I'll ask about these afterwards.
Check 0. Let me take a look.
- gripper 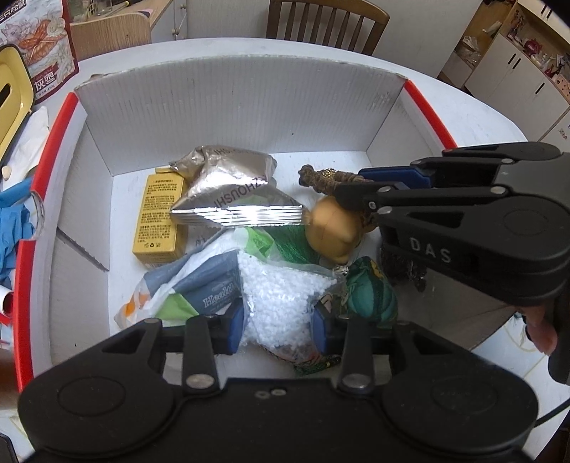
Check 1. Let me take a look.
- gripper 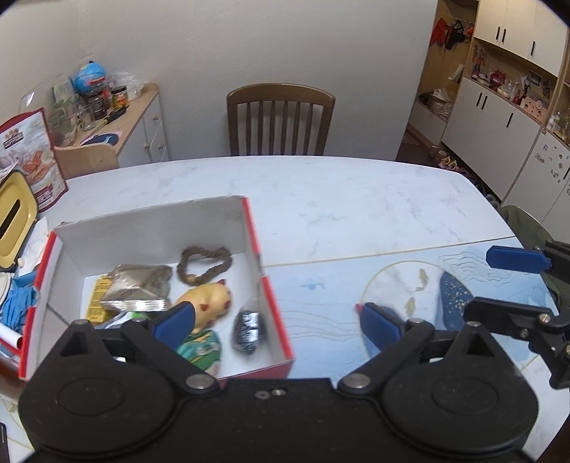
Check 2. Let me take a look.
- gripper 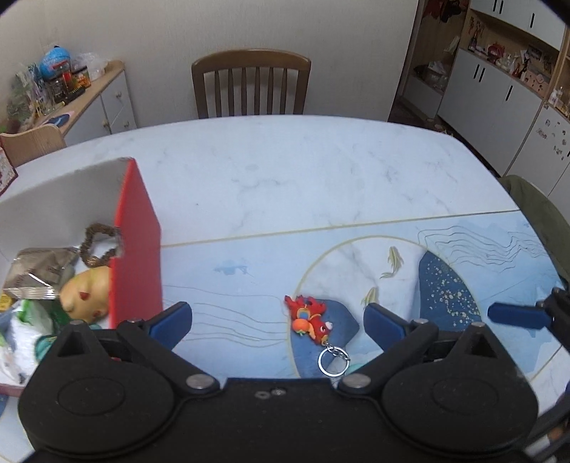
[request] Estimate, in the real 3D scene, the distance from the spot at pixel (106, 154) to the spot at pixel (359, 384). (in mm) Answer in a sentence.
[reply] I'd say 531mm.
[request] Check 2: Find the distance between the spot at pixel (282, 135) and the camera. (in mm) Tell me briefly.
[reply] 452mm or so.
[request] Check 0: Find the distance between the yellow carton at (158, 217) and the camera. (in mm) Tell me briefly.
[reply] 172mm.
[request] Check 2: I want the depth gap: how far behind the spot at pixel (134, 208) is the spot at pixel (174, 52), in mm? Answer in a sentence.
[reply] The spot at pixel (174, 52) is farther by 581mm.
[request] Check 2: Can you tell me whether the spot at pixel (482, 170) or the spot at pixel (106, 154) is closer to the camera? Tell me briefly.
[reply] The spot at pixel (106, 154), by the look of it.
